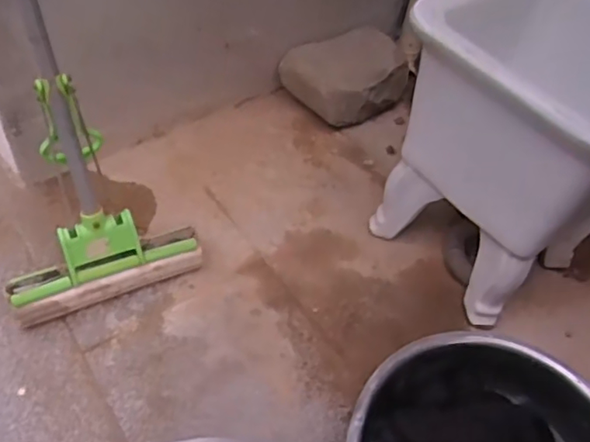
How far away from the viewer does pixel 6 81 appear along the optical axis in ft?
2.748

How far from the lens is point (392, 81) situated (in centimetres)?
113.1

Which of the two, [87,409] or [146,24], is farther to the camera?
[146,24]

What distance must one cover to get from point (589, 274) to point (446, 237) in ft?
0.807

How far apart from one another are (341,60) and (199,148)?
31.3 centimetres

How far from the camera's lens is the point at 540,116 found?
0.598 meters

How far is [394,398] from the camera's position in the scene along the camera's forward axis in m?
0.699

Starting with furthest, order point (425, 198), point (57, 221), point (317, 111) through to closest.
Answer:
point (317, 111) > point (57, 221) > point (425, 198)

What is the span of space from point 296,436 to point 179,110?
62.2 centimetres

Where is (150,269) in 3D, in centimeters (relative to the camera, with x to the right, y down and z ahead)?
(-21.1, 7.1, 85.3)

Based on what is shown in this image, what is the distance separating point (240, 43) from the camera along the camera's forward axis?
1038 mm

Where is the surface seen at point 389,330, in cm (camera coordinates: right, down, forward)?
(14.0, 16.3, 86.4)

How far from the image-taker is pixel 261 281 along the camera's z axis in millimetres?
896

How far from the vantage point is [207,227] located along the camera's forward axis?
95.3cm

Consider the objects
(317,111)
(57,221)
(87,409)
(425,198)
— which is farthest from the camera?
(317,111)

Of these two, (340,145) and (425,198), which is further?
(340,145)

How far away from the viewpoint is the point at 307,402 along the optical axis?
78.5 centimetres

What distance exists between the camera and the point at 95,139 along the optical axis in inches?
30.45

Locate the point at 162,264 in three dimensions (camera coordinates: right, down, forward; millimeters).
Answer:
(-194, 63, 853)

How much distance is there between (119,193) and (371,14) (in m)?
0.681

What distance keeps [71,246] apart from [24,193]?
0.807 feet

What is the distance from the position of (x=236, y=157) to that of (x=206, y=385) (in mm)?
438
